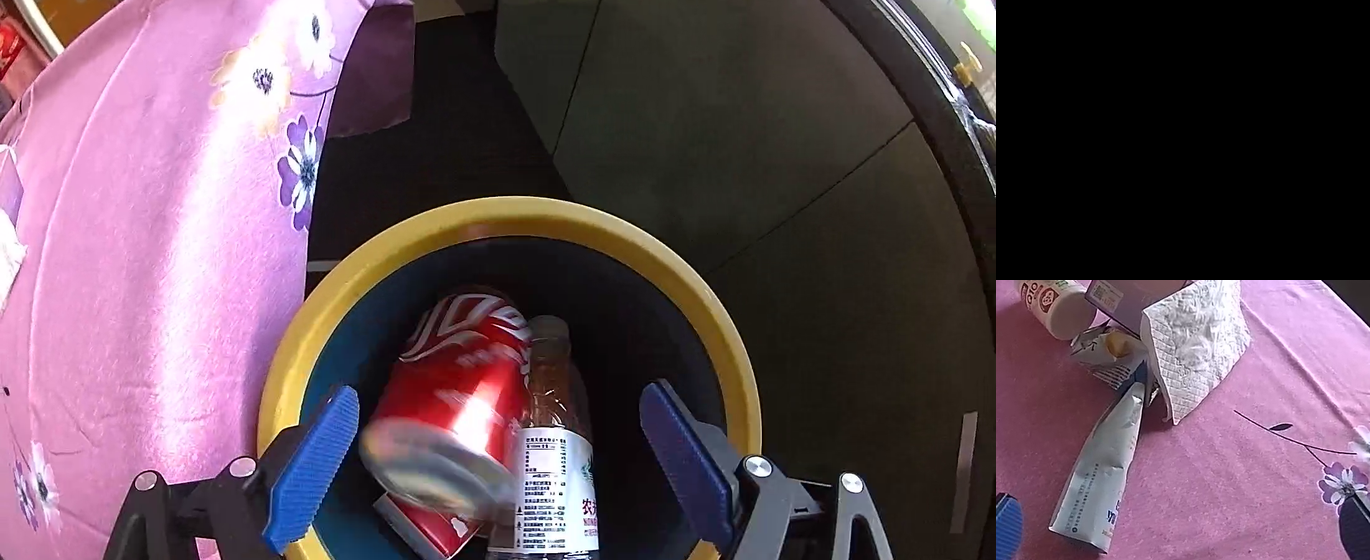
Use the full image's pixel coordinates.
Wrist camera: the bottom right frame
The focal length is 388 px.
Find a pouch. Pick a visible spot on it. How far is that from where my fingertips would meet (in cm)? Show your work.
Where the fingertips would meet: pixel (1179, 492), depth ≈ 13.1 cm
Pouch: pixel (1102, 476), depth ≈ 20.7 cm
Forward = object depth − fingertip depth = 20.7 − 13.1 = 7.6 cm
Right of the fingertips ≈ -4.2 cm
Down from the fingertips ≈ 1.2 cm
Straight-line distance = √(forward² + right² + down²) = √(7.6² + (-4.2)² + 1.2²) = 8.8 cm
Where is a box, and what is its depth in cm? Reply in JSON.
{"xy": [1137, 288], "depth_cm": 26.7}
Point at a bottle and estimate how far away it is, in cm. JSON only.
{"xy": [1052, 297], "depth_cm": 28.4}
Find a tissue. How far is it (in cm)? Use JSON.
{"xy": [1203, 332], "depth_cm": 27.0}
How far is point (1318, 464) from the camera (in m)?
0.265
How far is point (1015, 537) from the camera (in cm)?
10.2
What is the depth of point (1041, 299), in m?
0.289
